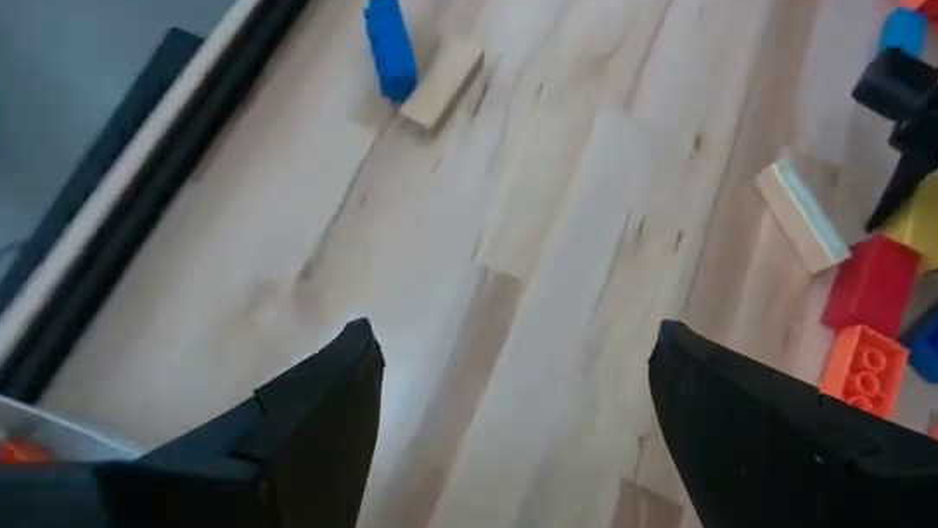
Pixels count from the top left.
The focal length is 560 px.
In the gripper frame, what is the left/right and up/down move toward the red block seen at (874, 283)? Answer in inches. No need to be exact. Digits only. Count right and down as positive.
9, 3
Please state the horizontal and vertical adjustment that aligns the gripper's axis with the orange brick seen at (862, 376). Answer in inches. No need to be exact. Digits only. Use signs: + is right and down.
9, 5
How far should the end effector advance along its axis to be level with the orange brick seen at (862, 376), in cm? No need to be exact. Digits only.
19
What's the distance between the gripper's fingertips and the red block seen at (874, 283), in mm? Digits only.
333
